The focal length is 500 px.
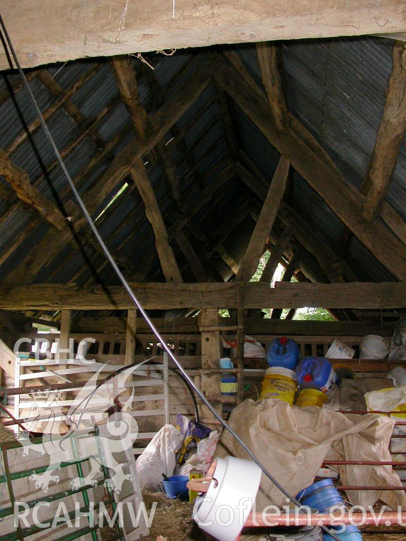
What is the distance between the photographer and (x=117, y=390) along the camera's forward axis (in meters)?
6.85

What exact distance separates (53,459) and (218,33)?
2.95 m

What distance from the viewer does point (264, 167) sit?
8.73 metres

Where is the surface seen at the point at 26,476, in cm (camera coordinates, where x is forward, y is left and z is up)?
(325, 114, -133)

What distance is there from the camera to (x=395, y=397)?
460 centimetres

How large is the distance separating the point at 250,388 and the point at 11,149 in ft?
13.9

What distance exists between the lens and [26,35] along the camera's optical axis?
95.8 inches

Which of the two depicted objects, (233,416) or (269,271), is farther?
(269,271)

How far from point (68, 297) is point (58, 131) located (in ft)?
7.62

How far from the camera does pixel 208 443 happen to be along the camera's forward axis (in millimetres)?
5379

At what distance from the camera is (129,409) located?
668 cm

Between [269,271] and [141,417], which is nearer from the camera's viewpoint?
[141,417]

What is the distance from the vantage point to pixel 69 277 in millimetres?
7750

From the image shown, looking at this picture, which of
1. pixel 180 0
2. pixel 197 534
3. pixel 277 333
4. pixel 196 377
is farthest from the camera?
pixel 277 333

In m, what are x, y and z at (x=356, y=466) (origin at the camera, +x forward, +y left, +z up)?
(3.88, -1.18, -1.51)

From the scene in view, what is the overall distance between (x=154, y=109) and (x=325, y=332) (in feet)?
14.0

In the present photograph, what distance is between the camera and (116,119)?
602cm

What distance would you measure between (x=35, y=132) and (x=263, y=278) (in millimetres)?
4318

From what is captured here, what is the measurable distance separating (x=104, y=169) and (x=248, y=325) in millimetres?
3505

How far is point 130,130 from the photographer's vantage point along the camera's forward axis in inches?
250

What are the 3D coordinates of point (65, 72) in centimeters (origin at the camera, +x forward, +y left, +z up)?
(487, 133, 192)

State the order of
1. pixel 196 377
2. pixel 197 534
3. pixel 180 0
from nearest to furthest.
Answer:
pixel 180 0 < pixel 197 534 < pixel 196 377

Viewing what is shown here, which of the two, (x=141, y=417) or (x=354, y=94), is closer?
(x=354, y=94)
